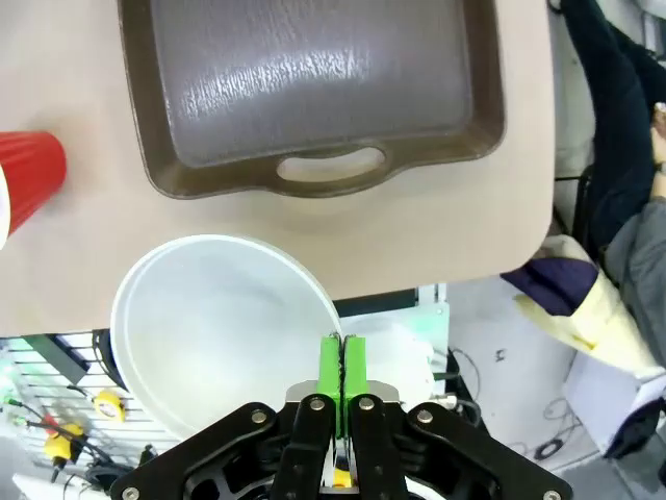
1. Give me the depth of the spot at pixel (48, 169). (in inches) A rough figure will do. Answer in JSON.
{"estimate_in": 10}
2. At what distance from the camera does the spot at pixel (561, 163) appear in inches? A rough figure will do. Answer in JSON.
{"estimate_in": 47}
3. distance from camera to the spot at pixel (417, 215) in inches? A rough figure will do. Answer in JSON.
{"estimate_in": 13}
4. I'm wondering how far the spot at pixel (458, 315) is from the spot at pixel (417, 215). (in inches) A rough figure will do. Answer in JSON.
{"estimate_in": 45}
